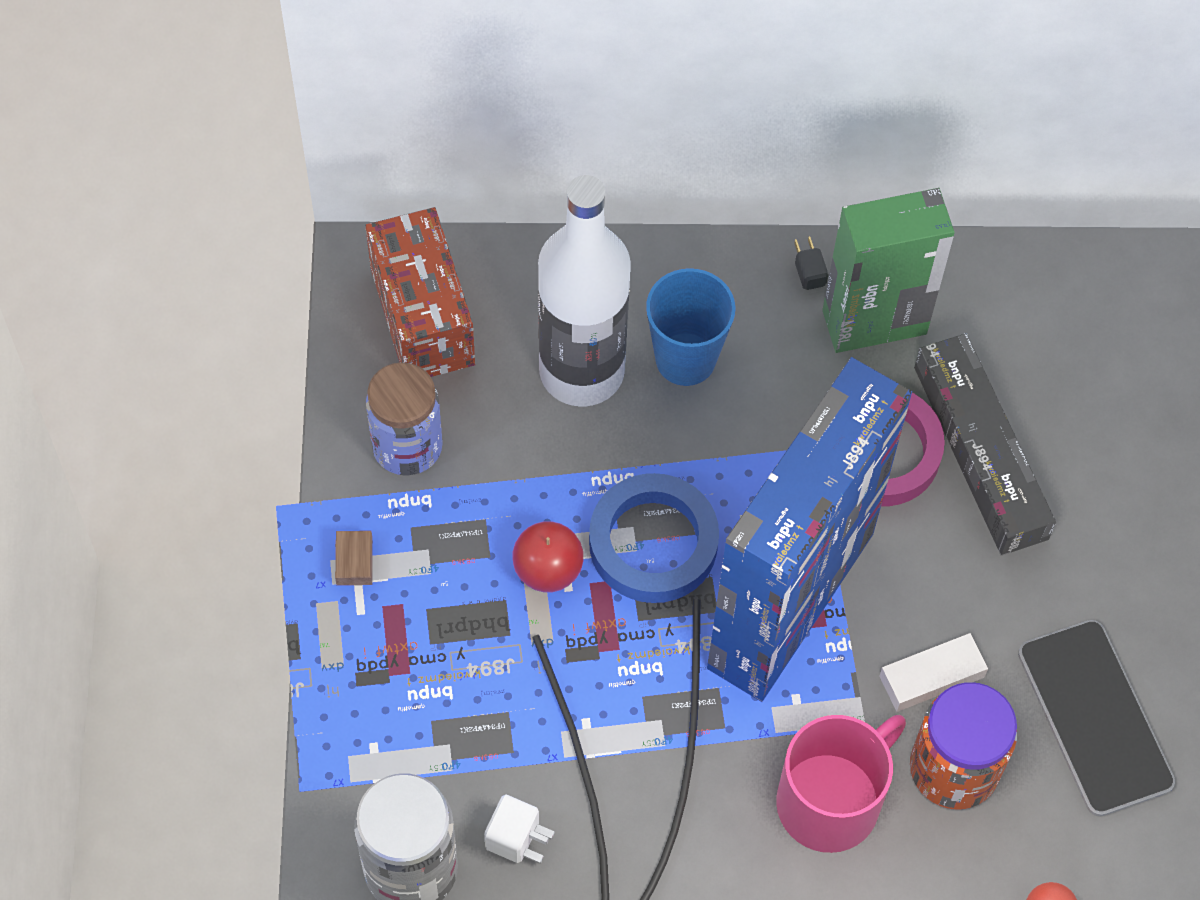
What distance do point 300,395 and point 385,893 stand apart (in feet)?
4.079

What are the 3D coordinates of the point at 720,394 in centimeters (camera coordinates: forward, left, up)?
(233.6, -10.6, 4.9)

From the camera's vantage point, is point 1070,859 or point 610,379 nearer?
point 1070,859

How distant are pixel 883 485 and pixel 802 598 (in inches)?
5.34

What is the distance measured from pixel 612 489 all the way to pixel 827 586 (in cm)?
20.9

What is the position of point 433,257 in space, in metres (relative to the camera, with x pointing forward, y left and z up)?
(2.299, 0.145, 0.167)

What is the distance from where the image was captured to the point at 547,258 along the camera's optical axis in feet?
7.084

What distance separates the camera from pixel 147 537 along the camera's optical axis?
10.360 ft

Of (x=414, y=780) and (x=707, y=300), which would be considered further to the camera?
(x=707, y=300)

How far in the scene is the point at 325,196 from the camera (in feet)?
8.149

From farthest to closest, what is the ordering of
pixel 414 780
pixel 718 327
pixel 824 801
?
pixel 718 327 > pixel 824 801 > pixel 414 780

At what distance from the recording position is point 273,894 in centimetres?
297.2

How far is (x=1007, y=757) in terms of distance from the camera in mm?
2097

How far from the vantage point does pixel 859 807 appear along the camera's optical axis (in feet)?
7.118

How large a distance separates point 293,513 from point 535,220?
420 mm

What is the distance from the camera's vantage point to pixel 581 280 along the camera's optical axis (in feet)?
7.035

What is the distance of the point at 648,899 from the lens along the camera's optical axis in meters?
2.132
